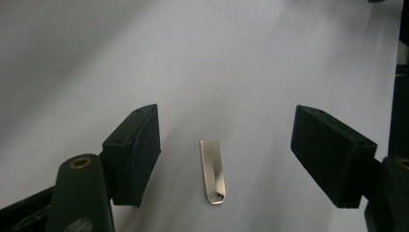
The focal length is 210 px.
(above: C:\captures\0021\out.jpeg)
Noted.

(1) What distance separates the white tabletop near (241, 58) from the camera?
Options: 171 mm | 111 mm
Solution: 171 mm
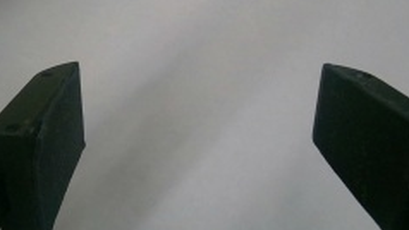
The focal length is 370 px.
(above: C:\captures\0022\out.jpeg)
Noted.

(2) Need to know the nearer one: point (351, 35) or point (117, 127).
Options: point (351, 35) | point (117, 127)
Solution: point (117, 127)
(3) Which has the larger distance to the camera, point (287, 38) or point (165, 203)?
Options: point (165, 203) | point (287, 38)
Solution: point (287, 38)
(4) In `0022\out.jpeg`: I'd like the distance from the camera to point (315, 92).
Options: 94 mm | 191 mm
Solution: 191 mm
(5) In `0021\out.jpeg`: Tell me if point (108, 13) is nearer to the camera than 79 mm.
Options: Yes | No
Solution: No
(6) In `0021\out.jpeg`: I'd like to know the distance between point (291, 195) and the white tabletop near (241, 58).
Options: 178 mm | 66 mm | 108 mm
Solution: 108 mm
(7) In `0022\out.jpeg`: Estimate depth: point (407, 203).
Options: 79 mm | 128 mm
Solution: 79 mm
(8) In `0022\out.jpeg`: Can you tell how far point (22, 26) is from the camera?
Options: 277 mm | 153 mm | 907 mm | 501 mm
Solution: 153 mm
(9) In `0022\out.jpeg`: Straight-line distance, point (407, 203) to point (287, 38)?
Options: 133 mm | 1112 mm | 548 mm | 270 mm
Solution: 133 mm
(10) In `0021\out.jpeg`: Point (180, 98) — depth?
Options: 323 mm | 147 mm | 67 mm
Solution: 147 mm
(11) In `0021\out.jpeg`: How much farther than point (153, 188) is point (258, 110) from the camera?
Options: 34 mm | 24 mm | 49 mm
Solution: 34 mm
